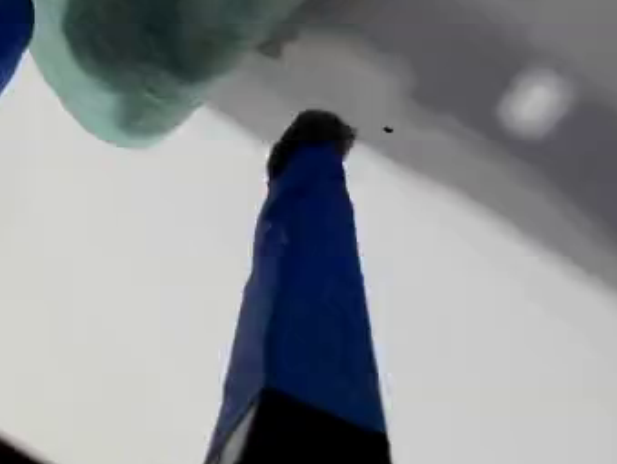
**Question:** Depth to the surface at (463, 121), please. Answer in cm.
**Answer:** around 12.8 centimetres

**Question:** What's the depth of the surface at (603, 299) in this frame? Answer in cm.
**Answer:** around 13.3 centimetres

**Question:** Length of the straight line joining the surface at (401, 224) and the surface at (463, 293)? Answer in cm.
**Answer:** around 1.5 centimetres

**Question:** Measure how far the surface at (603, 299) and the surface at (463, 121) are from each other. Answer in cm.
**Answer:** around 3.3 centimetres

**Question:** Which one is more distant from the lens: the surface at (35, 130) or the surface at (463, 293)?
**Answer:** the surface at (35, 130)

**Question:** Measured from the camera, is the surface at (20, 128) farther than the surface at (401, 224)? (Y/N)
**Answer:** Y

